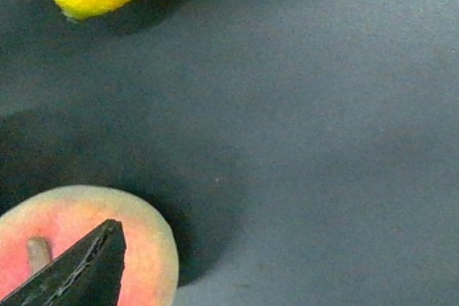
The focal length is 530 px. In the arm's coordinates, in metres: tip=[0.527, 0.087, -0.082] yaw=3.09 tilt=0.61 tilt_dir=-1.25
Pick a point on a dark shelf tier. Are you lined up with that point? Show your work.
Dark shelf tier: pixel (371, 132)
Spot straight below the gripper: (380, 188)
Offset right in the image ≈ -0.004 m
Offset up in the image ≈ 0.023 m
Image right, in the arm's axes = (cos(yaw), sin(yaw)) = (cos(3.09), sin(3.09)) = (-0.999, 0.052)
Image up, in the arm's axes = (-sin(yaw), cos(yaw)) = (-0.052, -0.999)
Move = offset right × image right + offset up × image up = -0.004 × (-0.999, 0.052) + 0.023 × (-0.052, -0.999) = (0.003, -0.023) m
Goal = tip + move = (0.527, 0.087) + (0.003, -0.023) = (0.530, 0.064) m
Distance to move = √(0.003² + (-0.023)²) = 0.023 m
Lined up (within 0.02 m)? 0.023 ≥ 0.02, so no
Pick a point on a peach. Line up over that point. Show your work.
Peach: pixel (139, 273)
Spot straight below the gripper: (380, 188)
Offset right in the image ≈ -0.091 m
Offset up in the image ≈ -0.035 m
Image right, in the arm's axes = (cos(yaw), sin(yaw)) = (cos(3.09), sin(3.09)) = (-0.999, 0.052)
Image up, in the arm's axes = (-sin(yaw), cos(yaw)) = (-0.052, -0.999)
Move = offset right × image right + offset up × image up = -0.091 × (-0.999, 0.052) + (-0.035) × (-0.052, -0.999) = (0.093, 0.030) m
Goal = tip + move = (0.527, 0.087) + (0.093, 0.030) = (0.620, 0.117) m
Distance to move = √(0.093² + 0.030²) = 0.098 m
Lined up already (within 0.02 m)? 0.098 ≥ 0.02, so no
